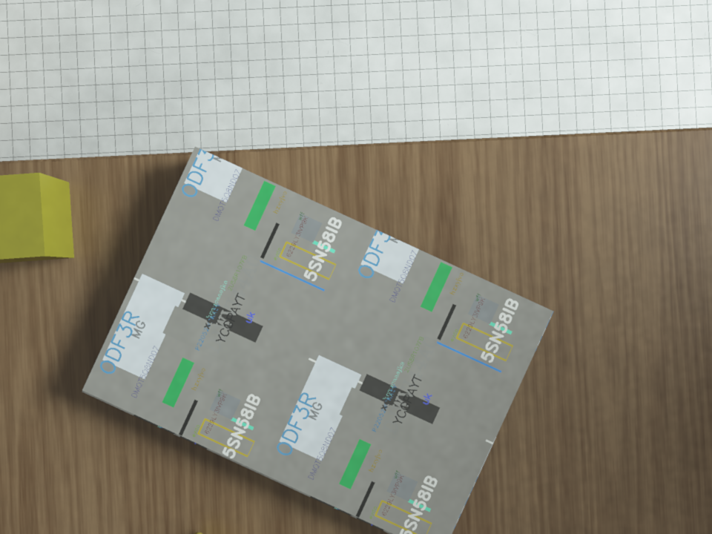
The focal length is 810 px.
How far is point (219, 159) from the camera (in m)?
0.42
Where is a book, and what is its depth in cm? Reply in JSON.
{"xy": [317, 350], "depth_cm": 41.8}
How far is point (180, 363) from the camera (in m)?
0.42
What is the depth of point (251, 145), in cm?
108.9
